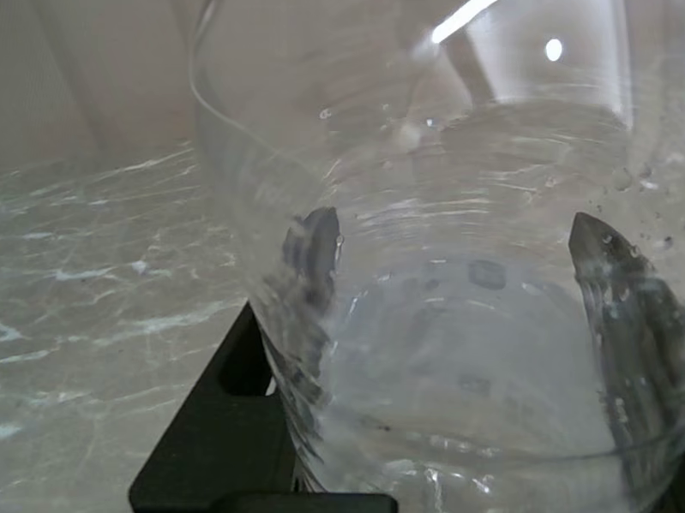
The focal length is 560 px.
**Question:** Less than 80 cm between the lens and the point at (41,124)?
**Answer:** yes

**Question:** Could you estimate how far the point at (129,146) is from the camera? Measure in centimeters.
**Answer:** Its depth is about 39.4 cm.

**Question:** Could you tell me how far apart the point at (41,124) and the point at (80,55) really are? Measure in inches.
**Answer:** 2.1 in

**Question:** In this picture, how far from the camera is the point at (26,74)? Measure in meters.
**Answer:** Its depth is about 0.353 m.

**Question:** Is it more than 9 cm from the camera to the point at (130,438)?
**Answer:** yes

